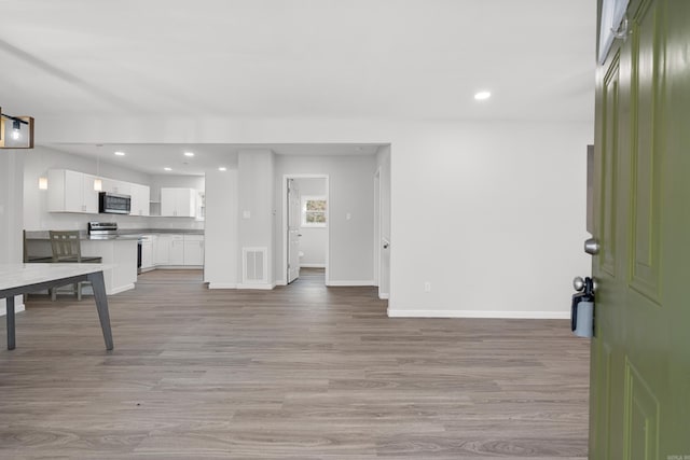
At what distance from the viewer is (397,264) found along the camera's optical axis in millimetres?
4488

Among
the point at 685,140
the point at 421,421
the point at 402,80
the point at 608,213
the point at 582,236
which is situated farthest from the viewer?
the point at 582,236

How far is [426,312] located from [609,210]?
3569mm

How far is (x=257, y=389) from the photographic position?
2.47 meters

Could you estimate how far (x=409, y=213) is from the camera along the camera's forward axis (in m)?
4.46

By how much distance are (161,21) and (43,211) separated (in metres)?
5.67

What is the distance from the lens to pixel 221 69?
3082 millimetres

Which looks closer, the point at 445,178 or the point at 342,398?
the point at 342,398

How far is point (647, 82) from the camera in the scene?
797mm

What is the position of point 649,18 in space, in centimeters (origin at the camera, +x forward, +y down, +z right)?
(80, -45, 65)

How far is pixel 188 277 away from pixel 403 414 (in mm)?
6412

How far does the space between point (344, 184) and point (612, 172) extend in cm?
574

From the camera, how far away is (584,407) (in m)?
2.24

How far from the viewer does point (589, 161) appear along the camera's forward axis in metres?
4.39

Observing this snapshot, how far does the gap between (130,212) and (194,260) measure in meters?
1.69

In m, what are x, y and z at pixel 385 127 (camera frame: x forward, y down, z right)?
(4.48, -1.23, 0.48)

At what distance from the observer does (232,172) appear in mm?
6266

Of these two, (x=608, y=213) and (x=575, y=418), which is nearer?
(x=608, y=213)

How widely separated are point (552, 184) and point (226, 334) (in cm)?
398

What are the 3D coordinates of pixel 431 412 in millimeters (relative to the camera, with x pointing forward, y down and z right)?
(2180, 1063, 506)

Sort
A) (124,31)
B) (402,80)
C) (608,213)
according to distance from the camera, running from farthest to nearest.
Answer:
1. (402,80)
2. (124,31)
3. (608,213)

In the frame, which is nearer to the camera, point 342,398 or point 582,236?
point 342,398

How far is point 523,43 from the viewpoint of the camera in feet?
8.67
